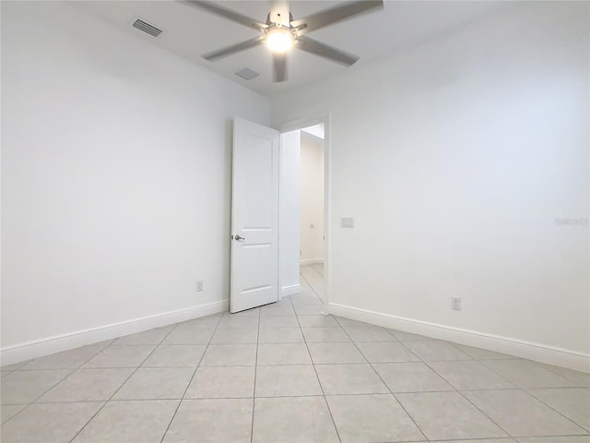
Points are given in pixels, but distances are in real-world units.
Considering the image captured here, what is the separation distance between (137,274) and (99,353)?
28.1 inches

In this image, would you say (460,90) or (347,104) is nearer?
(460,90)

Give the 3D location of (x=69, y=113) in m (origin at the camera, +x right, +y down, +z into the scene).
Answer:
(-1.85, -0.88, 2.28)

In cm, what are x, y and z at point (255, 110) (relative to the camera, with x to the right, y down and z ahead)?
(-54, -152, 380)

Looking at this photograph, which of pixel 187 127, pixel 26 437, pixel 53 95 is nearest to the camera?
pixel 26 437

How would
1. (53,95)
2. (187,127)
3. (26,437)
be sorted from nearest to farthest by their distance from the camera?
(26,437), (53,95), (187,127)

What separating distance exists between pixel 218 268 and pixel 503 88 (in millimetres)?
3282

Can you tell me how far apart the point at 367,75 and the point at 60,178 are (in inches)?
121

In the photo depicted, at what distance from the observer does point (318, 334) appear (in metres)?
2.66

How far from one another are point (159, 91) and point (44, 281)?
2.00 metres

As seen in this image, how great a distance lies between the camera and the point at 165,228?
287 centimetres

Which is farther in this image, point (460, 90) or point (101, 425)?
point (460, 90)

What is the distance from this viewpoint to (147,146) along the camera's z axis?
275 centimetres

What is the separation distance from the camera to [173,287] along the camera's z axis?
2.93m

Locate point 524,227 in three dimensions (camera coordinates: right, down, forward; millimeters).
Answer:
(1807, 47, 2195)

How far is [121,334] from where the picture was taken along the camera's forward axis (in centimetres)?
253

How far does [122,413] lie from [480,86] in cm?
346

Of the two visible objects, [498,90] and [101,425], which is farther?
[498,90]

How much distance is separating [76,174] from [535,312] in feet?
12.5

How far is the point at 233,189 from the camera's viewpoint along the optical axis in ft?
10.9

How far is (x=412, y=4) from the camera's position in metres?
2.20

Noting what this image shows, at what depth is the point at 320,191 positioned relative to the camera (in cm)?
766

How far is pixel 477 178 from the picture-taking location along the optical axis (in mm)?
2400
